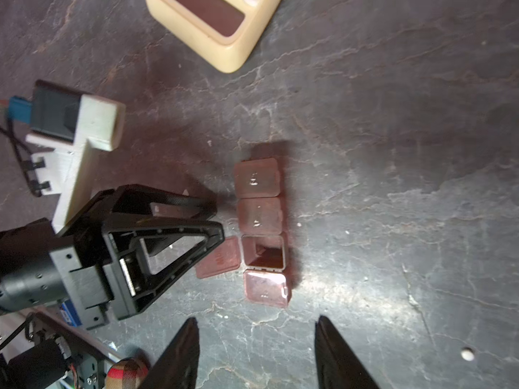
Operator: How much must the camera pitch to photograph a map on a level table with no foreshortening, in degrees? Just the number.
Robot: 26
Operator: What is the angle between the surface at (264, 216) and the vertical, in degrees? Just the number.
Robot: 89
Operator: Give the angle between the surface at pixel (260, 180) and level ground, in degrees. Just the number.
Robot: 1
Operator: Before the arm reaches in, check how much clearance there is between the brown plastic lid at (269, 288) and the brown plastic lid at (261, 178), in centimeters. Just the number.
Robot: 5.8
